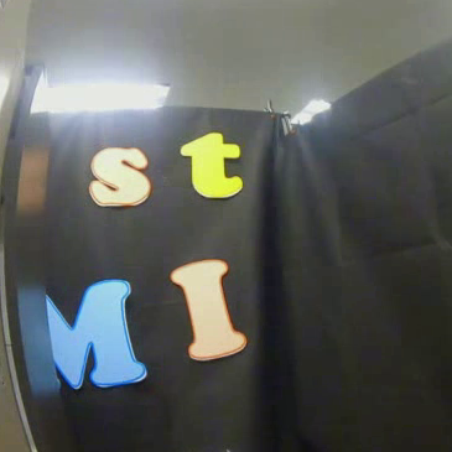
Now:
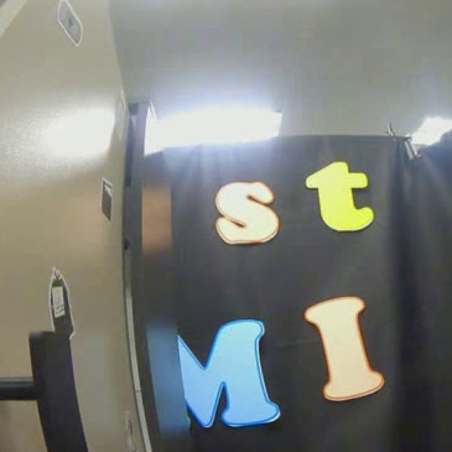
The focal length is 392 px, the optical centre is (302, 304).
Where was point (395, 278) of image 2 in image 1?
[260, 243]
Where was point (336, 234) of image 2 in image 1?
[205, 200]
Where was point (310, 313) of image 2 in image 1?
[175, 275]
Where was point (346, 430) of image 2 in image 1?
[210, 388]
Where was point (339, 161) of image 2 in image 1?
[215, 132]
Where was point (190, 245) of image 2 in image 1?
[62, 206]
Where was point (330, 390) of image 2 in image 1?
[194, 350]
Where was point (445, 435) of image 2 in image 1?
[307, 393]
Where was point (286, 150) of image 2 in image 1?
[165, 119]
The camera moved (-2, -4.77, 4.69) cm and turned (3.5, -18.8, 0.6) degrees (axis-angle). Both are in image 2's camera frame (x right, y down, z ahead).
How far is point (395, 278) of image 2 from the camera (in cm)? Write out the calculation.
In image 1: (260, 243)
Lens distortion: too large to triangulate
Depth ≈ 111.0 cm
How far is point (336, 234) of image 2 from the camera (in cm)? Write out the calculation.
In image 1: (205, 200)
Lens distortion: too large to triangulate
Depth ≈ 113.1 cm
